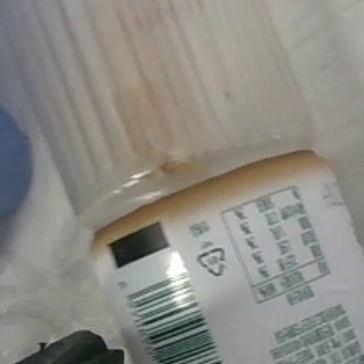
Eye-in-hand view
> Find the depth of pixel (322, 195).
a: 63 mm b: 129 mm
b
> What distance separates pixel (315, 8) from the camera?
a: 749 mm b: 1604 mm c: 164 mm d: 350 mm
c
> Which is the closer of the two, pixel (338, 317) or pixel (310, 89)?
a: pixel (310, 89) b: pixel (338, 317)
b
> Can you tell how far the brown-filled bottle near (263, 345) is from the camera?
a: 120 mm b: 322 mm c: 196 mm
a
> Guess how far pixel (296, 332) is from the lens.
a: 120 mm b: 226 mm
a
> Pixel (203, 221) — depth?
a: 242 mm b: 125 mm
b
